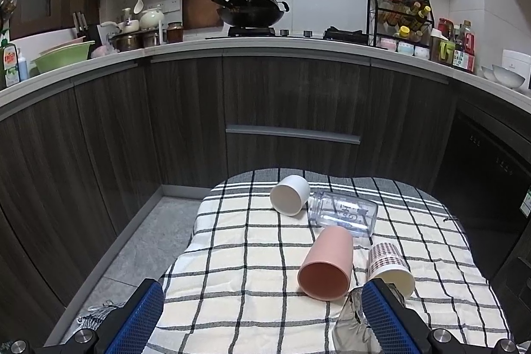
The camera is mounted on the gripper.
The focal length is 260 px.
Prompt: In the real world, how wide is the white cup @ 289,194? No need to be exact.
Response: Approx. 8cm.

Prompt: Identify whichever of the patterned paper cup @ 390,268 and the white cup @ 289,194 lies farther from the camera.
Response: The white cup.

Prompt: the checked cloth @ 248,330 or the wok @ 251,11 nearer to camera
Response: The checked cloth.

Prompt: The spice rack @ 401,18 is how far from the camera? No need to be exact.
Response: Approx. 97cm.

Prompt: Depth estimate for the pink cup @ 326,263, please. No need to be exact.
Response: Approx. 35cm.

